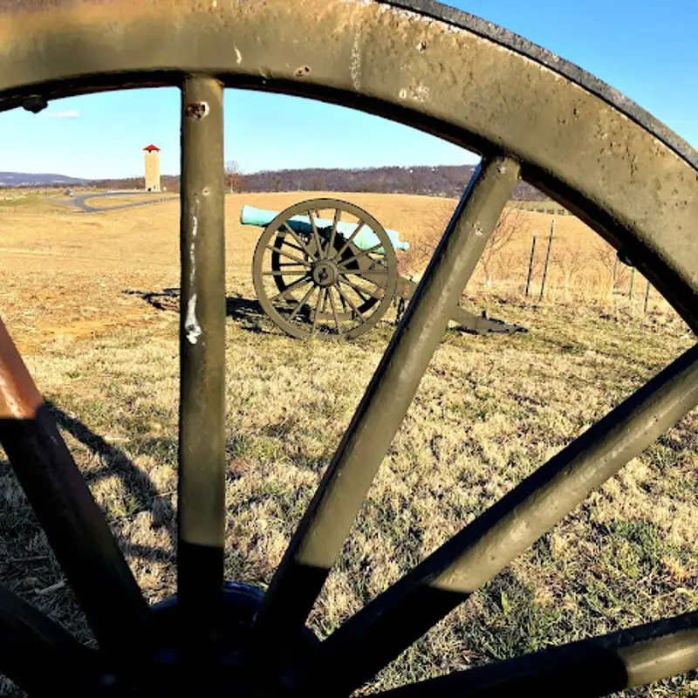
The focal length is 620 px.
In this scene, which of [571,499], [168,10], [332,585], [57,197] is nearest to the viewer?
[168,10]

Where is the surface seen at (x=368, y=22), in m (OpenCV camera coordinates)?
(0.02, -0.36, 0.69)

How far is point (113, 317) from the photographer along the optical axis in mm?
8711

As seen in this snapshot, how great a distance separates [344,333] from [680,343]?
466 centimetres

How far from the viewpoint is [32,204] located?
151ft

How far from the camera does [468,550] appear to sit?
34.4 inches

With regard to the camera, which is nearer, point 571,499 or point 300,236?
point 571,499

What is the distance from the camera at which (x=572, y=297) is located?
12.2m

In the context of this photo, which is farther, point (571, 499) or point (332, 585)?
point (332, 585)

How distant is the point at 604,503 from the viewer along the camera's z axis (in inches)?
133

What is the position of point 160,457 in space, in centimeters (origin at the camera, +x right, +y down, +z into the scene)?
(-111, 64, 367)

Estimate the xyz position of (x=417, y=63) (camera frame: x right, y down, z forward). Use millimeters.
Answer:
(77, -323, 702)

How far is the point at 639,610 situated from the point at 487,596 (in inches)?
23.7

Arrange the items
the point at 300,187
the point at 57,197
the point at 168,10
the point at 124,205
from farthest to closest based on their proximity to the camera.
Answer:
the point at 300,187 → the point at 57,197 → the point at 124,205 → the point at 168,10

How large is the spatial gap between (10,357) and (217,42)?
462 mm

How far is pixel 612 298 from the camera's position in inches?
475

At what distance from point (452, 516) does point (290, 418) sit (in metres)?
1.76

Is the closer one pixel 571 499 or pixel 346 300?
pixel 571 499

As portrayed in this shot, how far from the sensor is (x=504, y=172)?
0.76 metres

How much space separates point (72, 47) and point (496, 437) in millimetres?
4064

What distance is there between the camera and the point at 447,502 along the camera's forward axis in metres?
3.33

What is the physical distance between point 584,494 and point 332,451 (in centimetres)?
315

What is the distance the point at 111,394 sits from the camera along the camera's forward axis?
4914mm
